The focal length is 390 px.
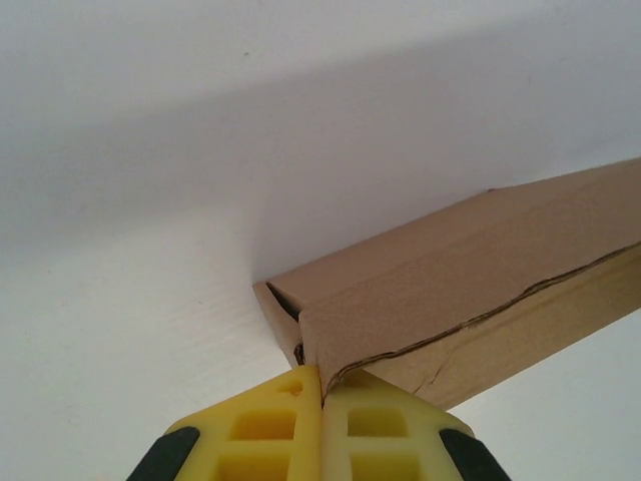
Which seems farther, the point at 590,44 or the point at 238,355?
the point at 590,44

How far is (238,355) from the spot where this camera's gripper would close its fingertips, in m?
0.121

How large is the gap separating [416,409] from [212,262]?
0.496 feet

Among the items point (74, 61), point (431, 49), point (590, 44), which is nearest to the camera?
point (74, 61)

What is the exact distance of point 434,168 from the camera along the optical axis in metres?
0.230

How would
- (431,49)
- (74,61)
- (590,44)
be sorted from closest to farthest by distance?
1. (74,61)
2. (431,49)
3. (590,44)

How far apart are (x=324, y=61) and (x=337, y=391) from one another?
0.619ft

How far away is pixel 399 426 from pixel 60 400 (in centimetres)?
18.4

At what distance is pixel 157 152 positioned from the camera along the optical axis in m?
0.195

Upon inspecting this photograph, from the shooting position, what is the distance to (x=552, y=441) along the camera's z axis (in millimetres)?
248

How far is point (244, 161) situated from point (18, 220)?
4.30 inches

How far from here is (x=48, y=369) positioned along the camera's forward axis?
0.184m

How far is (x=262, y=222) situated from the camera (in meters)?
0.207

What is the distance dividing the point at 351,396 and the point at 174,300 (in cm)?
14.5

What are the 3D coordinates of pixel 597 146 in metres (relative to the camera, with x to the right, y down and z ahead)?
(0.186, -0.062, 0.258)

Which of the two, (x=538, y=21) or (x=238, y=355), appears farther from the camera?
(x=538, y=21)

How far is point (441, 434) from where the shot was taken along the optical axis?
61 mm

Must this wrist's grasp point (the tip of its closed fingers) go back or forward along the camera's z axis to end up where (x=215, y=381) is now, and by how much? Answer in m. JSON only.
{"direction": "forward", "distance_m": 0.108}

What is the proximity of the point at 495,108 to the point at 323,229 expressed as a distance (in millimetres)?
133

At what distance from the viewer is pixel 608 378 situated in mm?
258

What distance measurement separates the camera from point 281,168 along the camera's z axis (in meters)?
0.210

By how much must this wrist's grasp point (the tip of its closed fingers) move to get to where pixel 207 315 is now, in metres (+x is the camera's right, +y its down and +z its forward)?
(-0.058, 0.004, 0.108)

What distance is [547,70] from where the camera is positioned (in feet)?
0.817

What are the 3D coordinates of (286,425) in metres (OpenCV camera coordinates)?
(-0.006, 0.034, 0.072)

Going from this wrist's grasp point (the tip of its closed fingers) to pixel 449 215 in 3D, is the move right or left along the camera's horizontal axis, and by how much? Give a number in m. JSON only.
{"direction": "right", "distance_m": 0.068}

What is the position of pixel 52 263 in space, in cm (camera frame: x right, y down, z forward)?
(-12.5, 1.1, 18.5)
